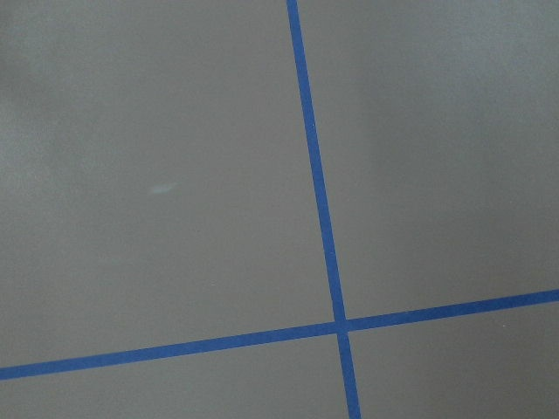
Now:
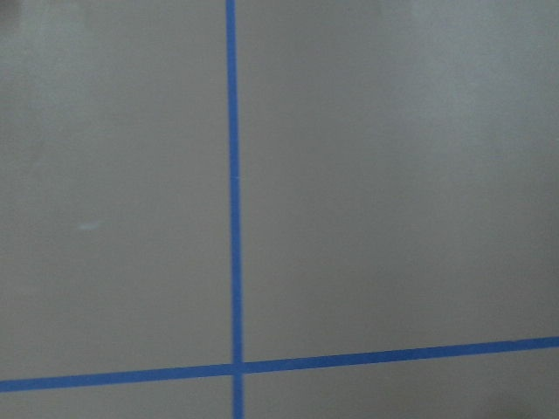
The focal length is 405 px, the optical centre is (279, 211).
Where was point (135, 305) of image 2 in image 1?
[225, 268]
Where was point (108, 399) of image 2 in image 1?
[209, 366]
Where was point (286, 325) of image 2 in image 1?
[387, 278]
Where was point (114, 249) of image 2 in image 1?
[197, 211]
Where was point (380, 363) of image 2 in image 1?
[493, 311]
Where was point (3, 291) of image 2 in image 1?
[87, 265]
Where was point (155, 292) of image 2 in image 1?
[245, 254]
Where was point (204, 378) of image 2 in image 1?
[306, 339]
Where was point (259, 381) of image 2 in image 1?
[365, 338]
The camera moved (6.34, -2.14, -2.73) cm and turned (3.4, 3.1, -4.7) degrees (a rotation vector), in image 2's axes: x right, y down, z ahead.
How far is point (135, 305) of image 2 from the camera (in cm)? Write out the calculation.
Same point in image 1: (225, 268)
Lens distortion: small
With the camera's turn undone = (225, 268) rotated by (-3.4, -3.1, 4.7) degrees = (196, 288)
Disparity in x = 196 - 135 = 61 px
Pixels from centre = 196 - 279 = -83 px
Depth = (focal length * move right - pixels from centre * move ahead) / disparity = (405 * 6.34 - (-83) * (-2.73)) / 61 = (2567.7 - 226.59) / 61 = 2341.11 / 61 = 38.4 cm
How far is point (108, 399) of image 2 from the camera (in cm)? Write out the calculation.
Same point in image 1: (209, 366)
Lens distortion: small
With the camera's turn undone = (209, 366) rotated by (-3.4, -3.1, 4.7) degrees = (170, 389)
Disparity in x = 170 - 108 = 62 px
Pixels from centre = 170 - 279 = -109 px
Depth = (focal length * move right - pixels from centre * move ahead) / disparity = (405 * 6.34 - (-109) * (-2.73)) / 62 = (2567.7 - 297.57) / 62 = 2270.13 / 62 = 36.6 cm
